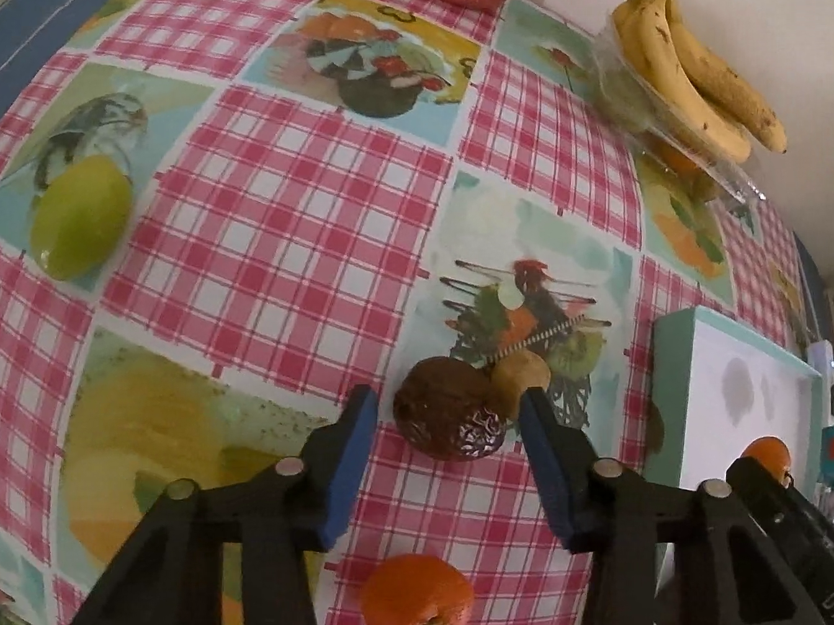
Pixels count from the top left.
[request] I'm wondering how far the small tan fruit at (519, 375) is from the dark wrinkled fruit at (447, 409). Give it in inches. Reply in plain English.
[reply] About 1.2 in, straight-line.
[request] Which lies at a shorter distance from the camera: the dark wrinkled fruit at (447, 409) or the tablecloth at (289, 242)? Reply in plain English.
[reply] The dark wrinkled fruit, by the look of it.
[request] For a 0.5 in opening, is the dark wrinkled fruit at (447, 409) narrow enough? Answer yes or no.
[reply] No
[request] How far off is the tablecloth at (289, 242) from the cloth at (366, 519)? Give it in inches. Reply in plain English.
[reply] Somewhere around 4.2 in.
